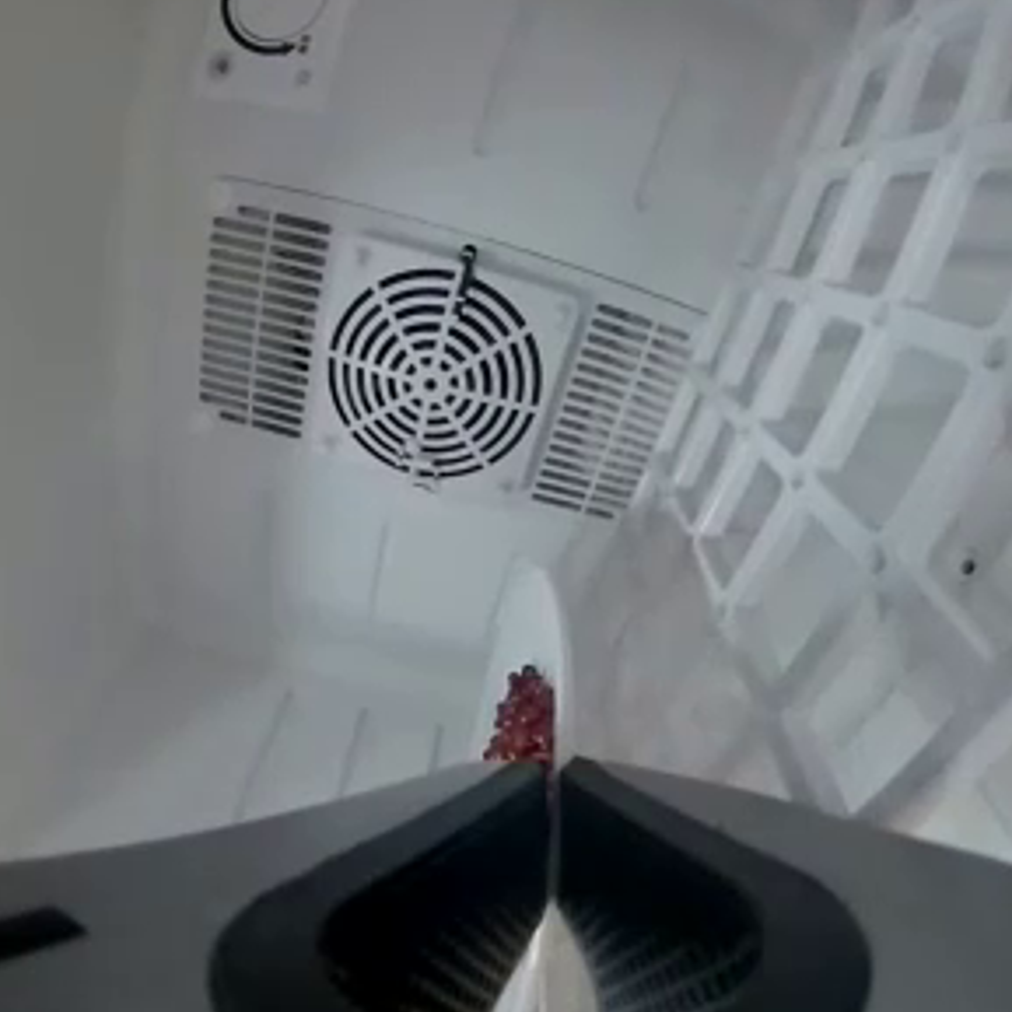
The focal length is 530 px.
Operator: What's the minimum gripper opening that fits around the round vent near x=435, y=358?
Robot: 7.8 cm
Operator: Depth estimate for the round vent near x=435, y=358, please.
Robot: 18.2 cm
